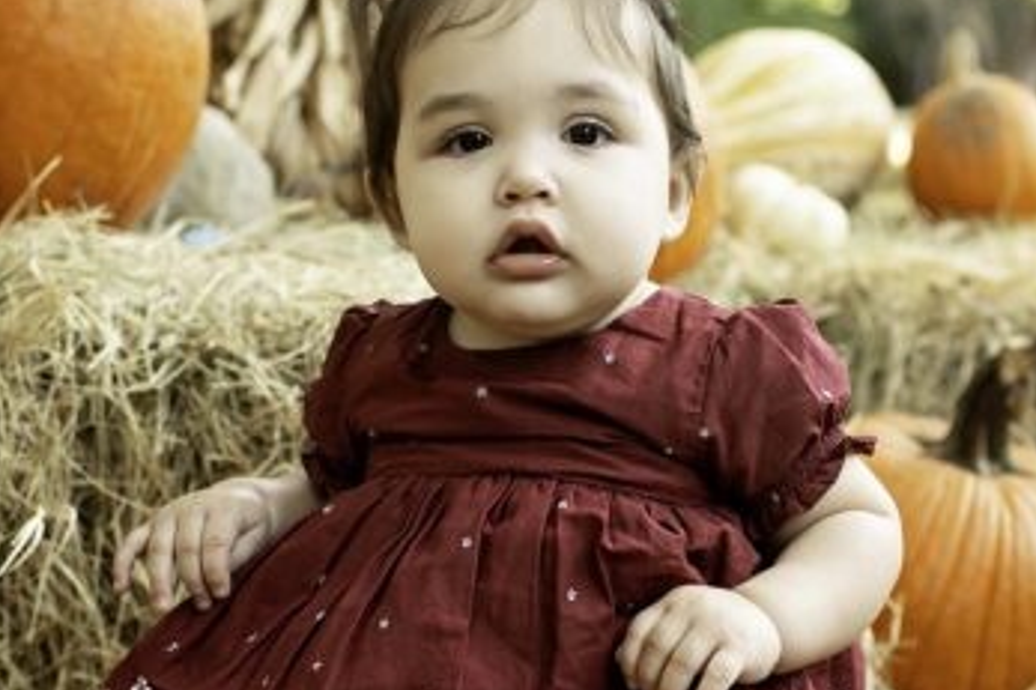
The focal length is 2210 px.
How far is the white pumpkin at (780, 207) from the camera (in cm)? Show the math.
Edges: (727, 188), (849, 235)
Physical size ~ 24.0 cm
Size in pixels = sqrt((849 - 727)**2 + (235 - 188)**2) = 131 px
Distance = focal length * physical size / size in pixels = 2210 * 24.0 / 131 = 404.9 cm
